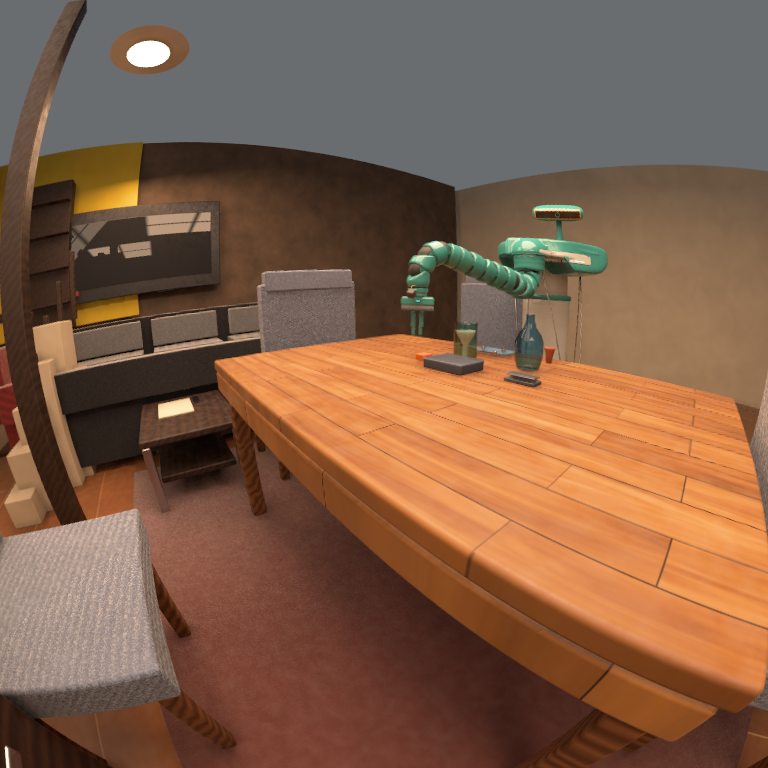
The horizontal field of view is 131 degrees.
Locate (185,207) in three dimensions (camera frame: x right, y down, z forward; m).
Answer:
(-2.117, -1.882, 2.810)

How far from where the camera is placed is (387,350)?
4.625ft

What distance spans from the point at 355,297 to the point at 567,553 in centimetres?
453.8

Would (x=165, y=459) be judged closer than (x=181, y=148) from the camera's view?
Yes

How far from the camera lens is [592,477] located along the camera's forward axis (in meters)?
0.407

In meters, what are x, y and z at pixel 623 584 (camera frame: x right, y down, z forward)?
(0.225, 0.188, 0.220)

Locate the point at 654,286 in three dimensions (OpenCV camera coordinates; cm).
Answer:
(354.8, -127.9, 328.4)

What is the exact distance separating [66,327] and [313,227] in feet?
10.395

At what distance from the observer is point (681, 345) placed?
312.9cm

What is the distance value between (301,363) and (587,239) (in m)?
4.646

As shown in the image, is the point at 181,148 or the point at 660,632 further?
the point at 181,148

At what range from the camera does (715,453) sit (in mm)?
399

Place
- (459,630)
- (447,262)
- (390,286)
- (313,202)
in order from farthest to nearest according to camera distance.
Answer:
(390,286) → (313,202) → (447,262) → (459,630)

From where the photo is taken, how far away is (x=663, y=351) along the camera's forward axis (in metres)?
3.355

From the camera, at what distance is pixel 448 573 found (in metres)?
0.333

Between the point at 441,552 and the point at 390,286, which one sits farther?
the point at 390,286

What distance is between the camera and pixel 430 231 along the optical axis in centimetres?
514.8

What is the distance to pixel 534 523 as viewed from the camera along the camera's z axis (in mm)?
332

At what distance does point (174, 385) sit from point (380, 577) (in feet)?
5.647

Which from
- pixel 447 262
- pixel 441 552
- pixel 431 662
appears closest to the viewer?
pixel 441 552

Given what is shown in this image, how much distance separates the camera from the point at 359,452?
1.721 ft

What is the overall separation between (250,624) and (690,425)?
4.549ft

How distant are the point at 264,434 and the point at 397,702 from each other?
0.837 m
